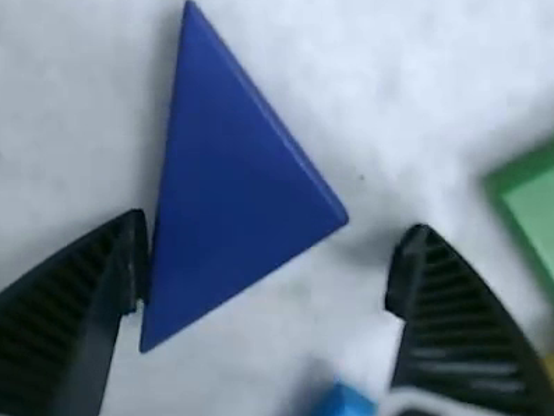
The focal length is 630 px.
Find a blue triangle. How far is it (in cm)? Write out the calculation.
Pixel: (247, 204)
Opposite edges: (161, 175), (336, 198)
Apparent span = √((336 − 161)² + (198 − 175)²) = 177 px
Actual span ≈ 3.4 cm
Depth = focal length × actual span / apparent span = 630 × 3.4 / 177 = 12.1 cm
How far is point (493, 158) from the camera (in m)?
0.115
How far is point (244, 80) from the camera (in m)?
0.116
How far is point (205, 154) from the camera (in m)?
0.121
